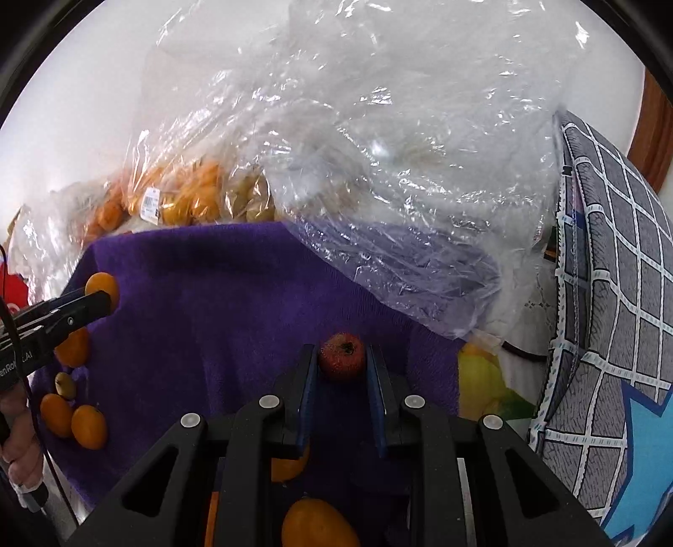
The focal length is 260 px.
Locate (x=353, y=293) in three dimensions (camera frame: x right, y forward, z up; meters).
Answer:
(0.006, 0.132, -0.004)

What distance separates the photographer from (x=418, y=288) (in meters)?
0.110

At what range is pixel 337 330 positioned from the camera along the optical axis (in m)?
0.138

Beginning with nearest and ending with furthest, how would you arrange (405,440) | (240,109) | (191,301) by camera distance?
(405,440)
(191,301)
(240,109)

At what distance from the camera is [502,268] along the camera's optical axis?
99 millimetres

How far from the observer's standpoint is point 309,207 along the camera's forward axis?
0.142 metres

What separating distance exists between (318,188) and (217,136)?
155 mm

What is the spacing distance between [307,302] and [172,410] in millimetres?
109

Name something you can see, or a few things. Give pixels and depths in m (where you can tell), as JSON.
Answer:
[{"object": "large crumpled clear bag", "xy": [400, 168]}, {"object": "grey checked cushion", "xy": [609, 294]}, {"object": "small red fruit", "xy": [342, 356], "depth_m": 0.112}]

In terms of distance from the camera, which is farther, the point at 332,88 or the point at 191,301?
the point at 191,301

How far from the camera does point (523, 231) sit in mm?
99

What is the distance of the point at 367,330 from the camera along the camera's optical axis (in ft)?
0.425

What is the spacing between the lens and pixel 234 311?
0.494ft

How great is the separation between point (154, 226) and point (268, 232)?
0.562ft

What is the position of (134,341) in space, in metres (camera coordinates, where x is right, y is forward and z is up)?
(-0.157, 0.146, -0.041)

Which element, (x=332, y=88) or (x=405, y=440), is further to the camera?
(x=332, y=88)

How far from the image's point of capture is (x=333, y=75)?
12.4cm

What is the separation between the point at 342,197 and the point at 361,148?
0.035 m
